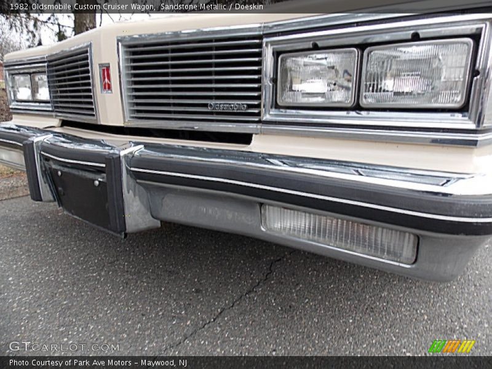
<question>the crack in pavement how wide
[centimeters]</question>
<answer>1.1</answer>
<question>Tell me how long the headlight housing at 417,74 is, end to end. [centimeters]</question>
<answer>16.4</answer>
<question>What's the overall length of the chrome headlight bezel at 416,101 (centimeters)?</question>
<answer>16.4</answer>
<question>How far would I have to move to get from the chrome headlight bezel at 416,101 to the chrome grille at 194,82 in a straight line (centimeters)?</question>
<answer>41.8</answer>
